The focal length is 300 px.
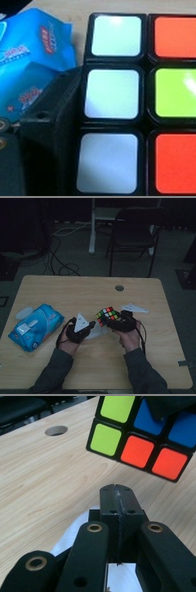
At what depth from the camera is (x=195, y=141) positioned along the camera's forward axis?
79 millimetres

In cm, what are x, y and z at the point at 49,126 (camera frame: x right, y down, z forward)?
(-1.0, 0.6, 6.9)

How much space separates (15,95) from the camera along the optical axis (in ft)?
1.031

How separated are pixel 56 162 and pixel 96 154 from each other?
0.47 inches

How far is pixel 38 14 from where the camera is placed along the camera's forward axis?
363 millimetres

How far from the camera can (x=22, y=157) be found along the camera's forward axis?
0.068 m

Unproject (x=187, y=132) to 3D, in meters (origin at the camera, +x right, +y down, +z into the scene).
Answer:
(0.025, 0.010, 0.081)

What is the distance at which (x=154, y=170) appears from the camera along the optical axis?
3.03 inches

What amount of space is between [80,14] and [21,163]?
1.344 feet

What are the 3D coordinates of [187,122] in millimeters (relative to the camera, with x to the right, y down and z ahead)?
(25, 7, 81)

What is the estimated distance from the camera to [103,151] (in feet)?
0.265

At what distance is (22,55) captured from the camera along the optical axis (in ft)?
0.999

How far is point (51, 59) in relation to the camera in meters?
0.312

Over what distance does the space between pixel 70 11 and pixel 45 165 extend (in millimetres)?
421

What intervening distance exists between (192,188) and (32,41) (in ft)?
0.893

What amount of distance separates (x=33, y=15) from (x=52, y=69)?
0.087 meters

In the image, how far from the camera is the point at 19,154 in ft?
0.222
